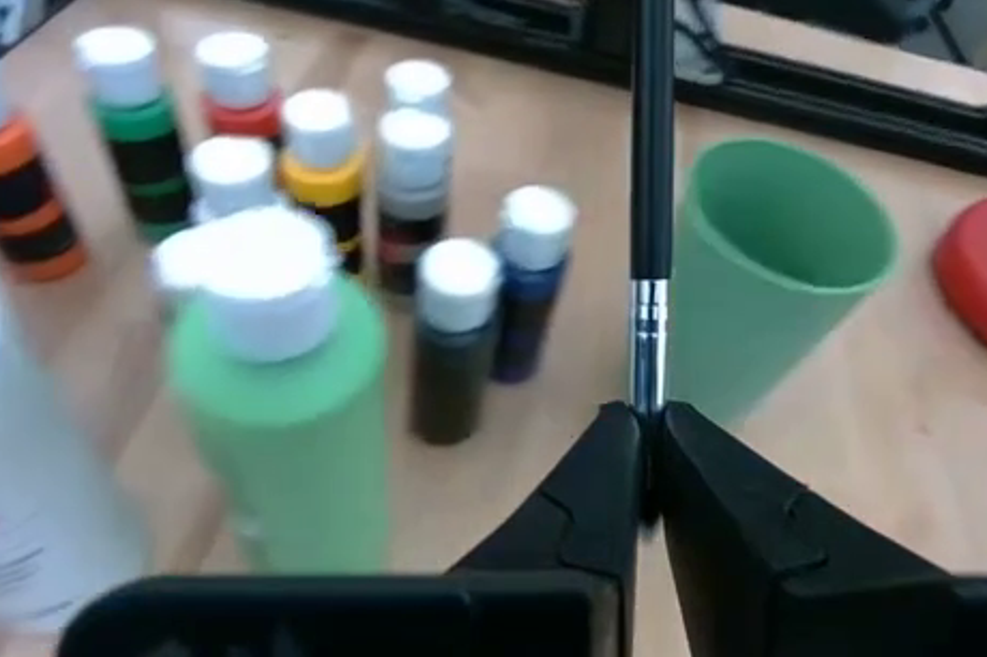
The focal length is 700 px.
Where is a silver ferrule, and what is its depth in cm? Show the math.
Location: (646, 288)
Endpoints: (649, 280), (649, 415)
Size in pixels = 415 - 280 = 135 px
Real size: about 2.0 cm
Depth = focal length * real size / size in pixels = 700 * 2.0 / 135 = 10.4 cm
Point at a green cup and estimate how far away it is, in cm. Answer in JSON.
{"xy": [784, 243], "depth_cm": 30.8}
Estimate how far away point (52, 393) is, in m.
0.182
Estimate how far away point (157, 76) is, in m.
0.290
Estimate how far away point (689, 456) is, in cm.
8.4
